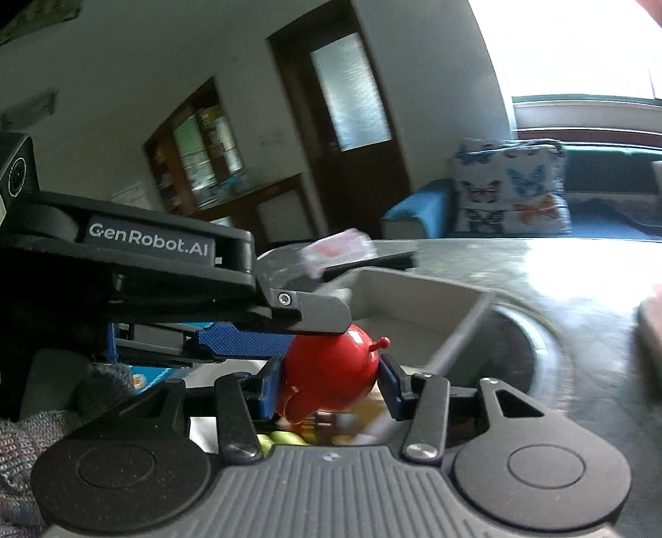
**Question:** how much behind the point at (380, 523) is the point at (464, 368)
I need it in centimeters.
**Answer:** 20

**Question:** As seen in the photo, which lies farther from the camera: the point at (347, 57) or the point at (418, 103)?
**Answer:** point at (347, 57)

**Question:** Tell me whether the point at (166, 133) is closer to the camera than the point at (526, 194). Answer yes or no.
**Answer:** No

